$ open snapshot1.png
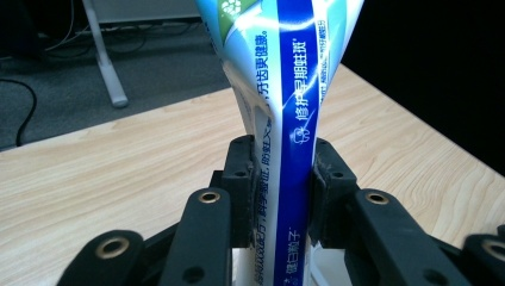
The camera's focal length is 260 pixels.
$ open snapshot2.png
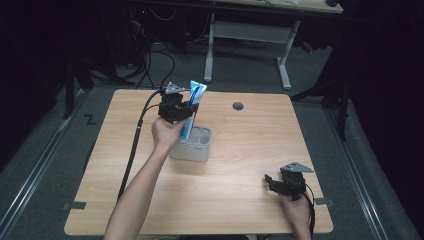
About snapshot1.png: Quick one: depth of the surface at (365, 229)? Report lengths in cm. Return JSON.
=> {"value_cm": 6.2}
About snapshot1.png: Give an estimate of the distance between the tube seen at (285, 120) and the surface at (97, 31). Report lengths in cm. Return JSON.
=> {"value_cm": 149.1}
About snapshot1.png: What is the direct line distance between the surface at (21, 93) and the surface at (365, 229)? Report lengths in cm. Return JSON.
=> {"value_cm": 157.9}
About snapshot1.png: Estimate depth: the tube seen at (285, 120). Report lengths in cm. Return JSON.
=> {"value_cm": 7.8}
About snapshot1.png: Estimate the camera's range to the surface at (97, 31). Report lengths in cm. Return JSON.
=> {"value_cm": 124.3}
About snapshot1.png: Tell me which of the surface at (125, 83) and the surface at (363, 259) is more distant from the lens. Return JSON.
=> {"value": "surface at (125, 83)"}
